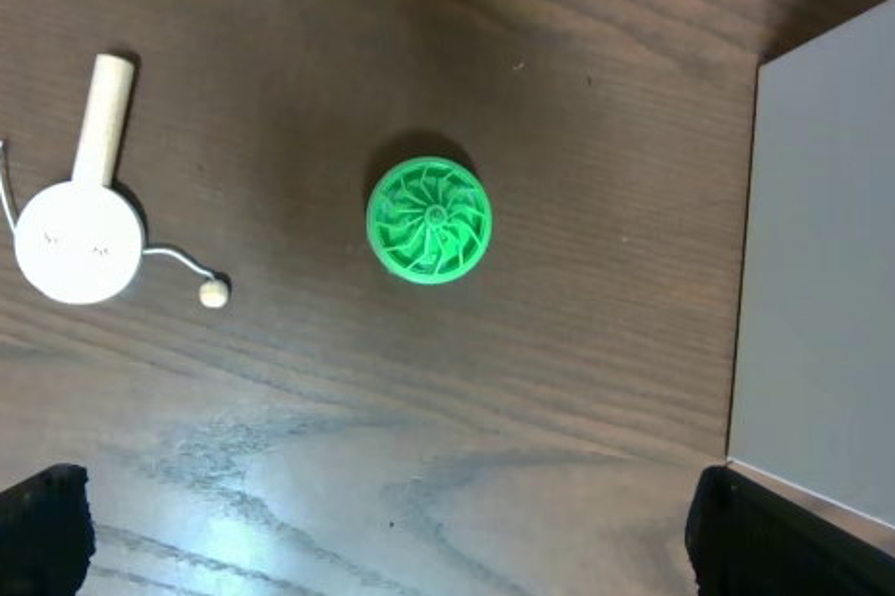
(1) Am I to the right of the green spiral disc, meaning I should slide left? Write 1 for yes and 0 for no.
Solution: 0
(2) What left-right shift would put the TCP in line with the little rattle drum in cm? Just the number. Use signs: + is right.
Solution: -12.4
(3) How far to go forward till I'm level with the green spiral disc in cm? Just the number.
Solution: 16.7
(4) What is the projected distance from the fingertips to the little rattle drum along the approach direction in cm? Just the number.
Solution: 16.8
